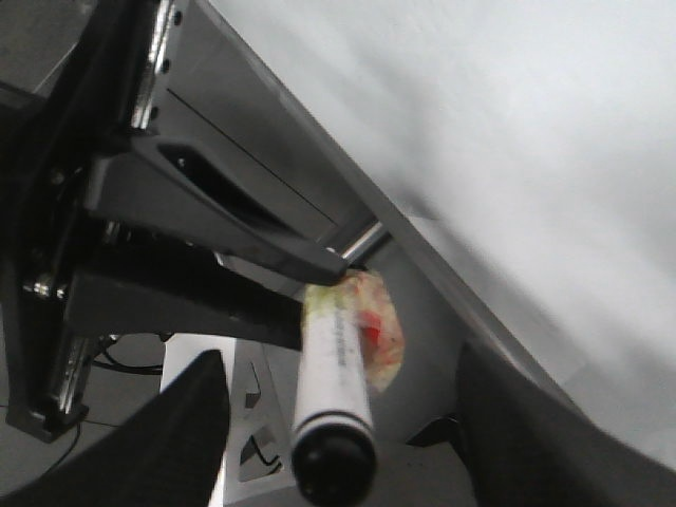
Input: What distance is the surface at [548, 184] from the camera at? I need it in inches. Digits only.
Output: 7.8
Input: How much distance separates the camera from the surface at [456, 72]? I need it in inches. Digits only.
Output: 8.8
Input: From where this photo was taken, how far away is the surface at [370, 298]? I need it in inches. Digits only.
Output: 5.7
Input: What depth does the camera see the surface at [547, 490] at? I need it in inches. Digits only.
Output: 2.8
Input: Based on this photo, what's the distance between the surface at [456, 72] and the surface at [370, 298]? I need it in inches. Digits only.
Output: 4.9
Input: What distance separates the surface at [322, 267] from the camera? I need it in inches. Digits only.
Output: 5.7
